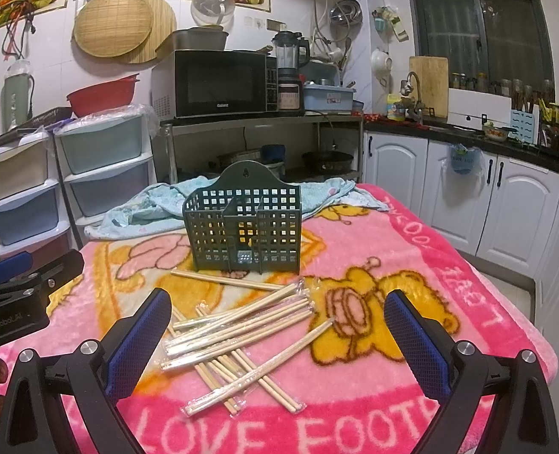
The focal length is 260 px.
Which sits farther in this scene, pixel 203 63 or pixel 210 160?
pixel 210 160

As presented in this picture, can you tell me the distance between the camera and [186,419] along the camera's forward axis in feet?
0.605

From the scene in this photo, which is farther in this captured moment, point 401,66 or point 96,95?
point 401,66

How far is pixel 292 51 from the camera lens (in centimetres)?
104.4

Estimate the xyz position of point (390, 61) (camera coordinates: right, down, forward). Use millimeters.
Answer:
(813, -1194, 1500)

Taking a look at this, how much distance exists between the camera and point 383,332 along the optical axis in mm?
282

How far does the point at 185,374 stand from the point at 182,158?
1.151 m

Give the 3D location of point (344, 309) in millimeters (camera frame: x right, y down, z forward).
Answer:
(85, 110, 326)

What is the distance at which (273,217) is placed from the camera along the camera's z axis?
366 millimetres

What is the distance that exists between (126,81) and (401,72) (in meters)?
1.880

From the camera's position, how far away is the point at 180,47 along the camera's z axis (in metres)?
0.736

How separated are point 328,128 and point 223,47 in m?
1.005

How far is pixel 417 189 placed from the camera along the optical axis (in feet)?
4.449

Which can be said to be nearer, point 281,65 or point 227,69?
point 227,69

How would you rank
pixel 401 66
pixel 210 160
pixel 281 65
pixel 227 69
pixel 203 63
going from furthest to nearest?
1. pixel 401 66
2. pixel 210 160
3. pixel 281 65
4. pixel 227 69
5. pixel 203 63

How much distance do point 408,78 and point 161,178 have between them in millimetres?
1536

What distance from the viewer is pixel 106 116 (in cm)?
64.2

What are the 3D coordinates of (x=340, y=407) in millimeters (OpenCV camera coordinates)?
(57, 170, 198)

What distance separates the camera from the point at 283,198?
43.2 centimetres

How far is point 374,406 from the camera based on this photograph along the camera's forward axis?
193 millimetres

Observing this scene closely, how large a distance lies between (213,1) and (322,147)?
1199 millimetres

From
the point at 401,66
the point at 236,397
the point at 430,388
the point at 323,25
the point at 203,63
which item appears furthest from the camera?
the point at 401,66

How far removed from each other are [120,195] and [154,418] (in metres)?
0.817
